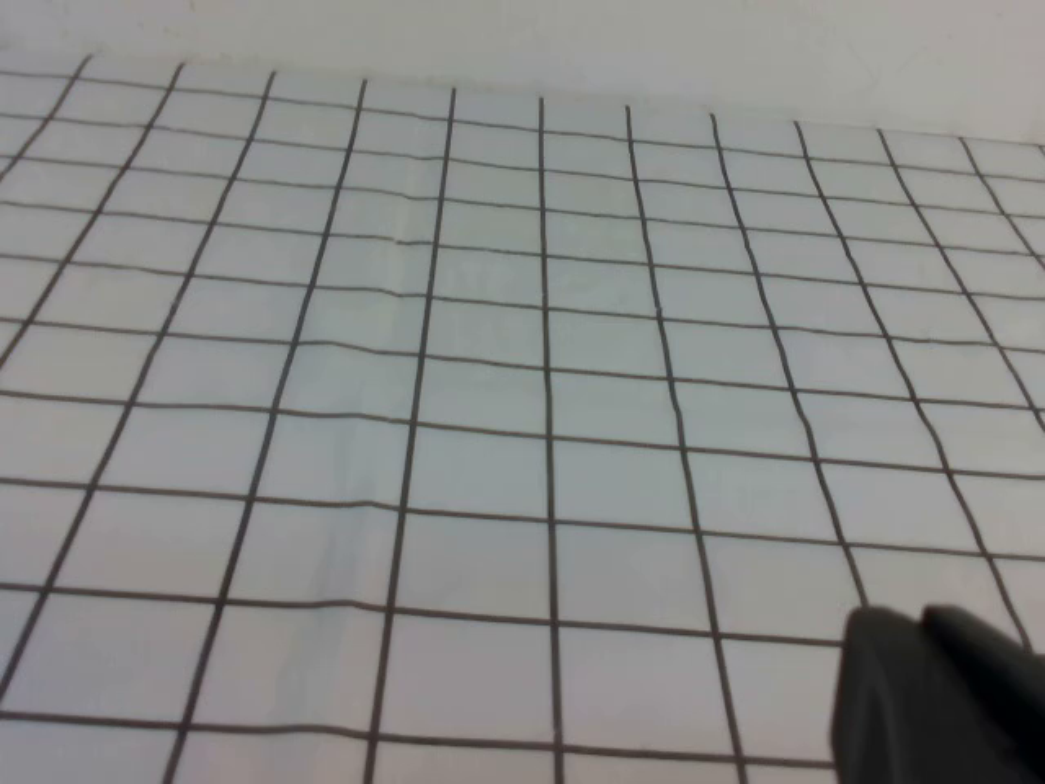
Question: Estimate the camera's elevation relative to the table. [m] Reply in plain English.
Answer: It's 0.246 meters up.

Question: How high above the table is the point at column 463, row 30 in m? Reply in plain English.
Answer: Its height is 0.032 meters.

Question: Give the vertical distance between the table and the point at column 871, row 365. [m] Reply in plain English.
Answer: It's 0.000 meters up.

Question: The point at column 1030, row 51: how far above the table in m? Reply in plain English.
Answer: It's 0.055 meters up.

